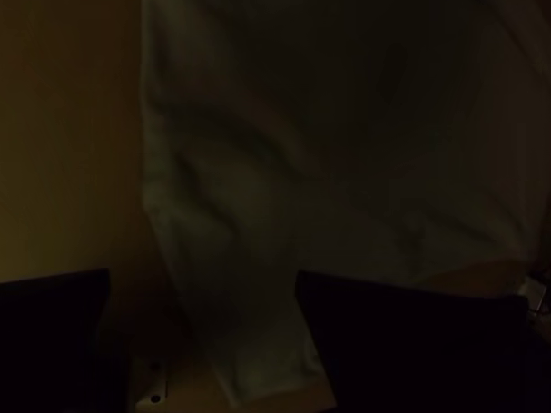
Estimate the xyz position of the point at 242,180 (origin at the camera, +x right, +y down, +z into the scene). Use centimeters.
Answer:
(-1.8, -1.5, 17.8)

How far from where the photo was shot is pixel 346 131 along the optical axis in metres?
0.19

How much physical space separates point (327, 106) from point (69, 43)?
15.2cm

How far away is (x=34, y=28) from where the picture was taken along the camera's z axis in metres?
0.11

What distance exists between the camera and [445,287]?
294 millimetres

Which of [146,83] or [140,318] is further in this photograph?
[140,318]

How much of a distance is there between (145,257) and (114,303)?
3.9cm

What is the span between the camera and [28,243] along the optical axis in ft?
0.46

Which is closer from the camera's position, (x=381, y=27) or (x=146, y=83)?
(x=146, y=83)

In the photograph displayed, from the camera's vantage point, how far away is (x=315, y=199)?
200 millimetres

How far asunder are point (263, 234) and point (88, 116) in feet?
0.40

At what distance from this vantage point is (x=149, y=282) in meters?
0.17

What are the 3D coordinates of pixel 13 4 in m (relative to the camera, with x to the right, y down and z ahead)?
(-0.135, -0.114, 0.099)

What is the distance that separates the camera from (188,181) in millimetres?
166

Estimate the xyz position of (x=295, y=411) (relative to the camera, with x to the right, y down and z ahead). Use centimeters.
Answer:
(3.2, 20.5, 26.8)

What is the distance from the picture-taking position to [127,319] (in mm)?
176

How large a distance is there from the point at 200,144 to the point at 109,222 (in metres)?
0.07

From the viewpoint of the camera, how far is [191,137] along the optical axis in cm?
16.0

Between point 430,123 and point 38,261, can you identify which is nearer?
point 38,261

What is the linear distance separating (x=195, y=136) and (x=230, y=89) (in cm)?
3.2

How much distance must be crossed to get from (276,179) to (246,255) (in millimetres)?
51
